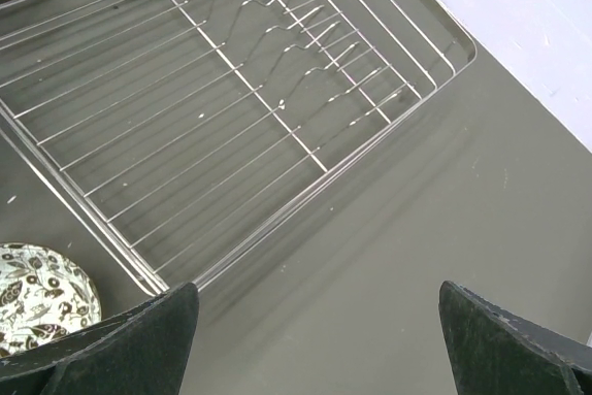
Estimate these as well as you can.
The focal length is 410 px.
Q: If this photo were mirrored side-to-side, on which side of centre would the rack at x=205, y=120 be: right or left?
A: right
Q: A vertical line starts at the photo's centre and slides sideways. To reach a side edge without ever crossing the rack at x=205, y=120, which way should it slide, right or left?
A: right
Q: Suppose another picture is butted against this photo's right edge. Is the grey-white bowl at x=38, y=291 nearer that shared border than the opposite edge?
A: no
